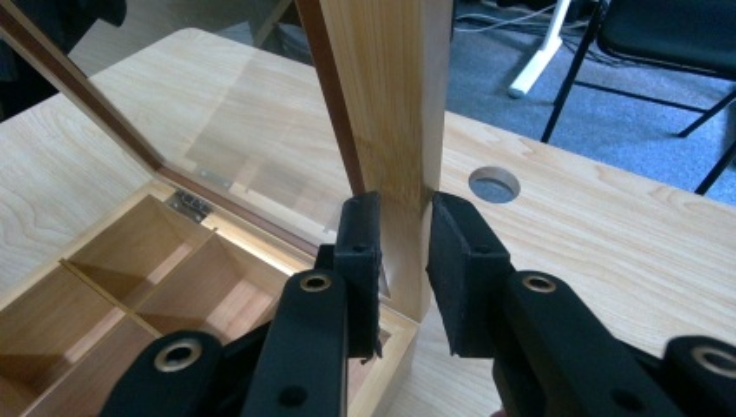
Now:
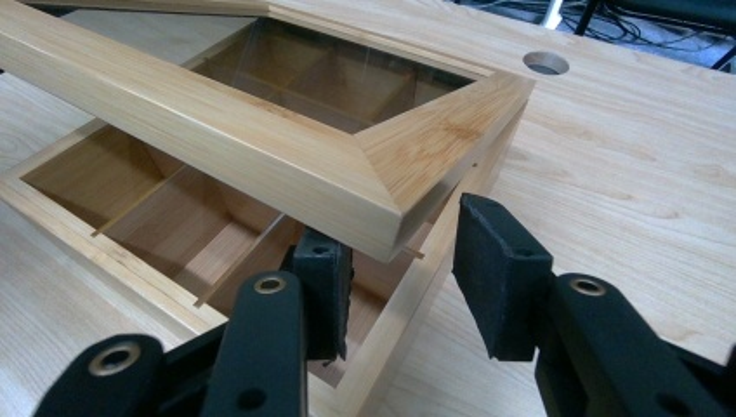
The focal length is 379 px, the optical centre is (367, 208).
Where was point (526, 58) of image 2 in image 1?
[474, 174]
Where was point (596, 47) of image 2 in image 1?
[555, 159]
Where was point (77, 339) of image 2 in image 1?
out of view
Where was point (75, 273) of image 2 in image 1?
out of view
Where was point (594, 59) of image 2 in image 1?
[550, 178]
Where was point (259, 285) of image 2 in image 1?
on the gripper
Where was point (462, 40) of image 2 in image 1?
hidden
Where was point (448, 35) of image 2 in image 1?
hidden
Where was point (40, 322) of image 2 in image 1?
out of view
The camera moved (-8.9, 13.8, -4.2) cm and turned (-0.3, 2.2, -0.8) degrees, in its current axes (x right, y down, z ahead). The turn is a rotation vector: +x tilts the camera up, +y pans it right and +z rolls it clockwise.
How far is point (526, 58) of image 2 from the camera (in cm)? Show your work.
Match in image 1: (474, 174)
Lens distortion: small
Corrected for the turn = (474, 174) rotated by (0.3, -2.2, 0.8) degrees = (459, 174)
Parallax in y = 174 - 58 = 116 px
Pixels from centre = 174 - 208 = -34 px
Depth = (focal length · move down - pixels from centre · move ahead) / parallax = (379 · 13.8 - (-34) · (-4.2)) / 116 = (5230.2 - 142.8) / 116 = 5087.4 / 116 = 43.9 cm
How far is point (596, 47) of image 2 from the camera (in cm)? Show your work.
Match in image 1: (555, 159)
Lens distortion: small
Corrected for the turn = (555, 159) rotated by (0.3, -2.2, 0.8) degrees = (538, 160)
Parallax in y = 160 - 47 = 113 px
Pixels from centre = 160 - 208 = -48 px
Depth = (focal length · move down - pixels from centre · move ahead) / parallax = (379 · 13.8 - (-48) · (-4.2)) / 113 = (5230.2 - 201.6) / 113 = 5028.6 / 113 = 44.5 cm
